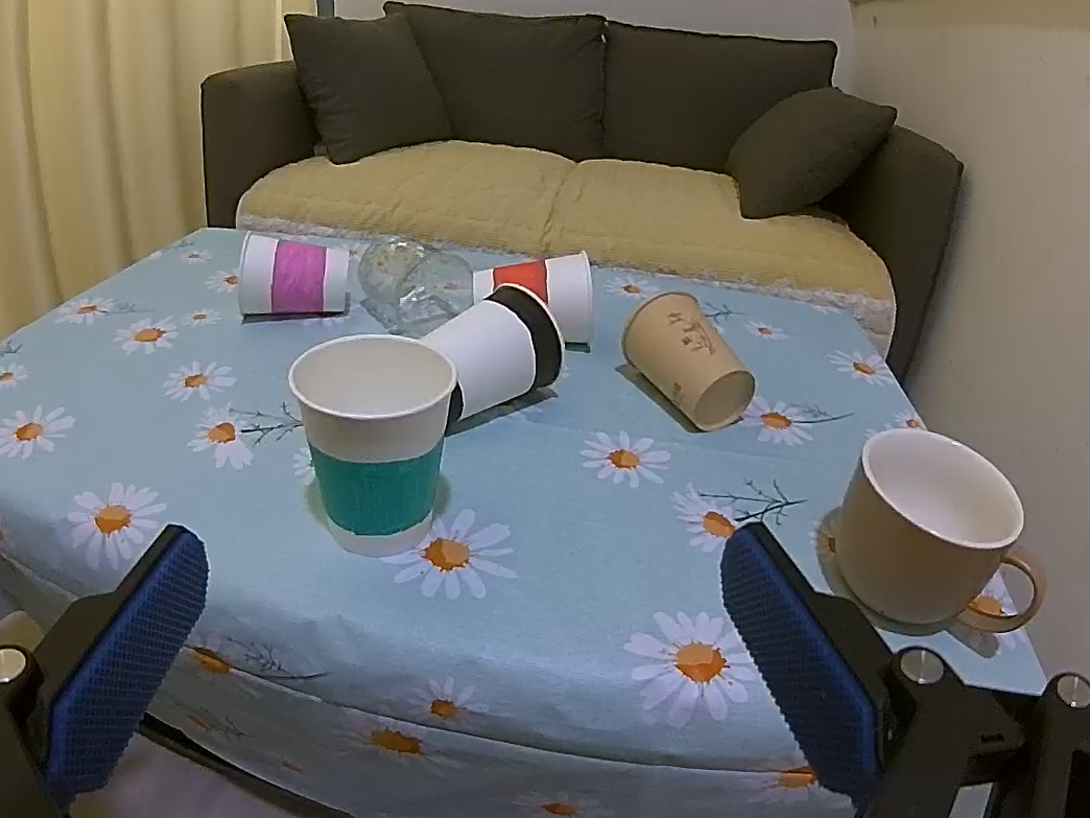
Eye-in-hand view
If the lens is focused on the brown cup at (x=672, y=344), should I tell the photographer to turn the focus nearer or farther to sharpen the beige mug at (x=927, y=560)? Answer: nearer
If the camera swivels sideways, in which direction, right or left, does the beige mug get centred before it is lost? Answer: right
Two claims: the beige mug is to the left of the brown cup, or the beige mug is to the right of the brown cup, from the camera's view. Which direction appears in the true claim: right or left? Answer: right
